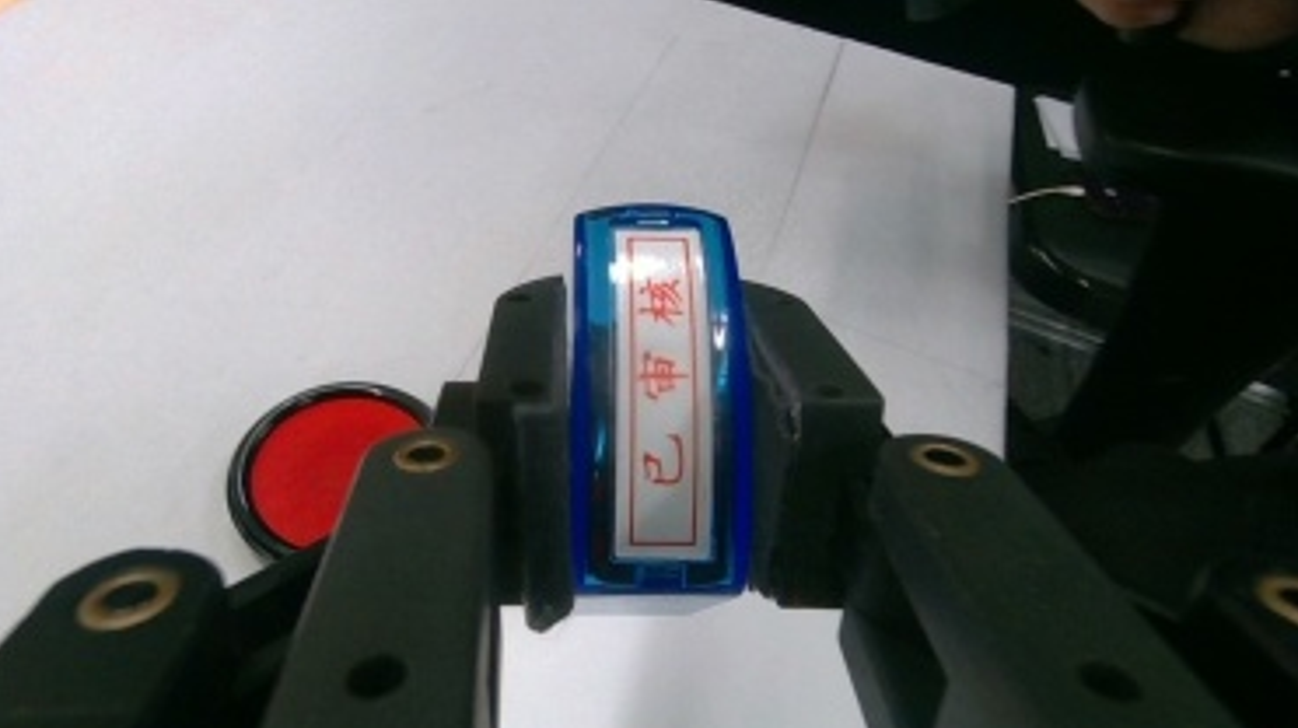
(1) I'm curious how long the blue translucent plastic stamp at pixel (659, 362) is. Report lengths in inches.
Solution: 1.7 inches
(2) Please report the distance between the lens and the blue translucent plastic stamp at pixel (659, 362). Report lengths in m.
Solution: 0.079 meters
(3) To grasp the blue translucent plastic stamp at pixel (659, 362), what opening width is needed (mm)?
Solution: 19 millimeters
